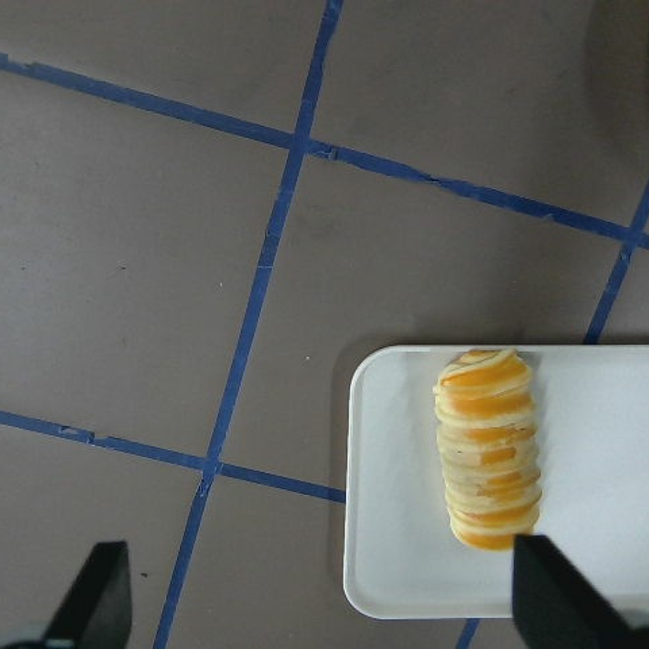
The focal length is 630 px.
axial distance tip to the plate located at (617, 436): 294 mm
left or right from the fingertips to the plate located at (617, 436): Right
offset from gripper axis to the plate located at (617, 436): Right 240 mm, then down 56 mm
